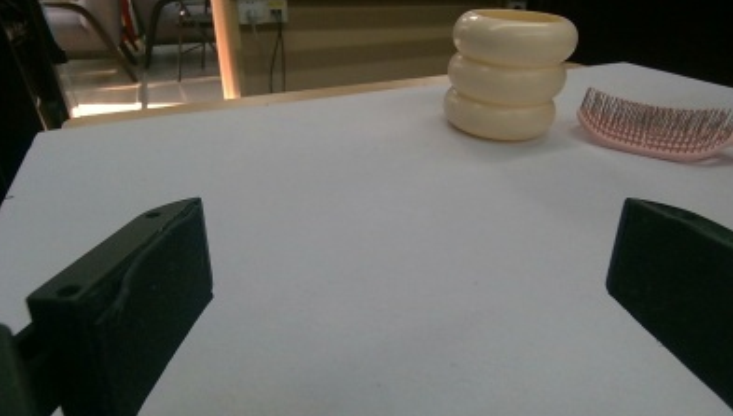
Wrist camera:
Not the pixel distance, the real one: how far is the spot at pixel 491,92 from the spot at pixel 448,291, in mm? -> Approximately 206 millimeters
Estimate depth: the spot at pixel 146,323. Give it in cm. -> Approximately 7.1 centimeters
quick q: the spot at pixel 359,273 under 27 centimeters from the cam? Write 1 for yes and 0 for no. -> 1
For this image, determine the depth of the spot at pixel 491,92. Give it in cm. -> Approximately 33.7 centimeters
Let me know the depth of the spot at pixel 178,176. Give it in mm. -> Approximately 288 millimeters
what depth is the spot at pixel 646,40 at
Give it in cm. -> Approximately 114.4 centimeters
